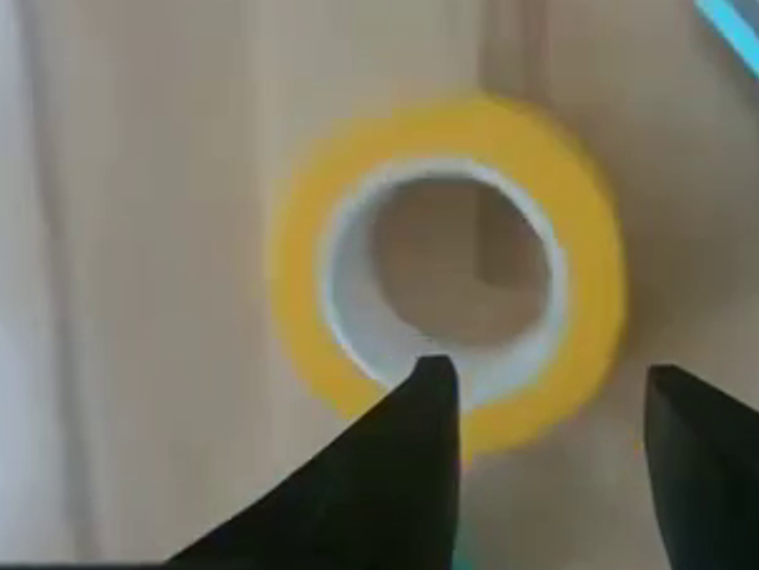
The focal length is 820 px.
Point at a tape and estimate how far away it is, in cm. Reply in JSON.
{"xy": [486, 139], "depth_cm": 13.7}
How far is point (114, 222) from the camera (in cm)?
16.9
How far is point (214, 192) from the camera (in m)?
0.163
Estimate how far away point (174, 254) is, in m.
0.168
